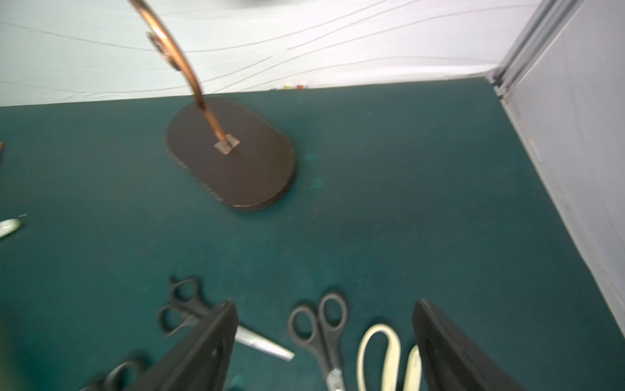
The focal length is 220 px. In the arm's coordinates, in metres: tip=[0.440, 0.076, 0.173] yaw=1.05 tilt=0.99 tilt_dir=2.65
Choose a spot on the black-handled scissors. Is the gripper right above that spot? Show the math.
Black-handled scissors: at (320, 344)
Where the gripper would land: (321, 325)
Gap right in the image ~ -0.001 m
Gap up in the image ~ -0.016 m
Image right, in the arm's axes = (cos(yaw), sin(yaw)) = (cos(1.05), sin(1.05)) = (0.498, 0.867)
Image up, in the arm's axes = (-sin(yaw), cos(yaw)) = (-0.867, 0.498)
Move = gap right * image right + gap up * image up = -0.001 * (0.498, 0.867) + (-0.016) * (-0.867, 0.498) = (0.013, -0.009) m
Target = tip + move = (0.440, 0.076) + (0.013, -0.009) = (0.453, 0.067) m
Length of the move = sqrt(0.013**2 + (-0.009)**2) = 0.016 m
Lined up (within 0.02 m)? 0.016 < 0.02, so yes
